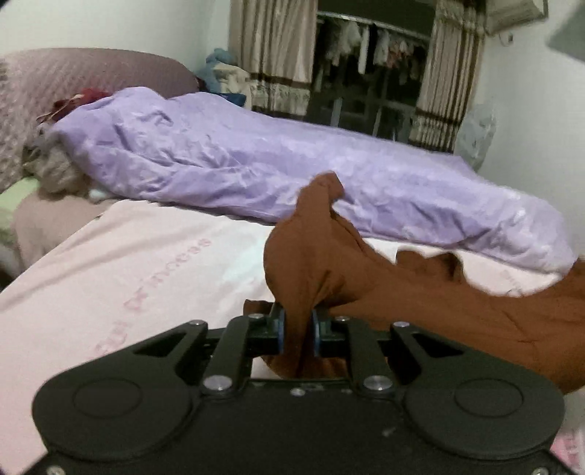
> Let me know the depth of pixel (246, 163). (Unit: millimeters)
717 millimeters
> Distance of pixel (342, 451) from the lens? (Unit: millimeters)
39 millimeters
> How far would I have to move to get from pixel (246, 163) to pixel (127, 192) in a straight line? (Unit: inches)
12.9 inches
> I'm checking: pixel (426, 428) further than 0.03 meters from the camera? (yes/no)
Yes
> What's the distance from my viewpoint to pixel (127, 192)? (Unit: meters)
0.561 meters
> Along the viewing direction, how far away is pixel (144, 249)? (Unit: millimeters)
417 millimeters
